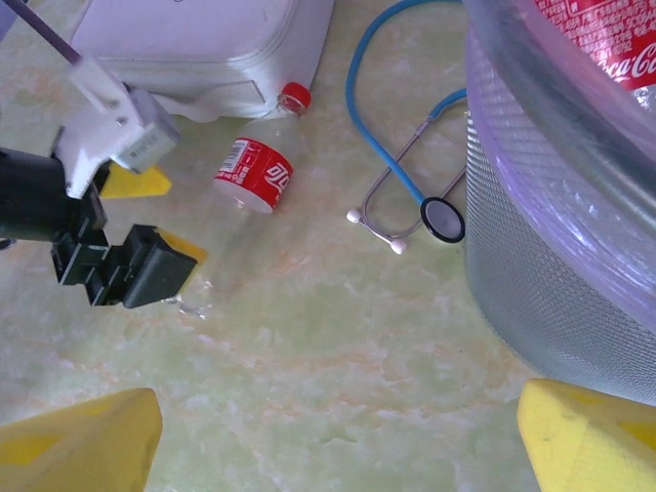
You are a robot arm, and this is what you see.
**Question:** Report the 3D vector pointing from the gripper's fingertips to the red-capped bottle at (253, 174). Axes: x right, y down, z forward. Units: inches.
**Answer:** (-2.8, -4.0, 10.3)

